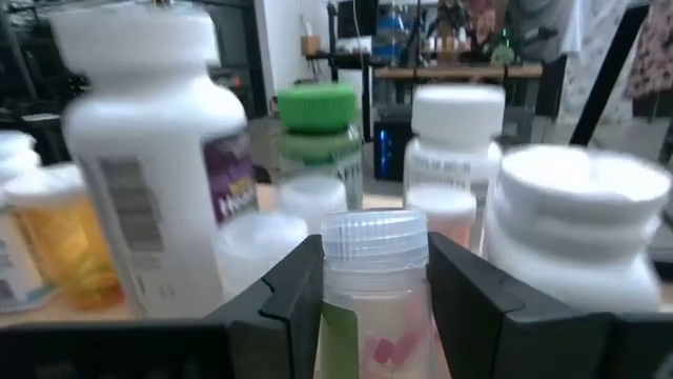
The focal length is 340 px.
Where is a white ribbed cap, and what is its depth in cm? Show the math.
Pixel: (374, 240)
Edge pixels: (323, 243), (427, 240)
Size in the image = sqrt((427 - 323)^2 + (243 - 240)^2) = 104 px
Real size: about 3.0 cm
Distance from the camera = focal length * real size / size in the image = 340 * 3.0 / 104 = 9.8 cm
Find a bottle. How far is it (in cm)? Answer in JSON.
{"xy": [158, 138], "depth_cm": 11.2}
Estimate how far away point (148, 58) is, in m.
0.11
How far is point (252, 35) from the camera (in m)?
3.77
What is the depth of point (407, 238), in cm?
9.5
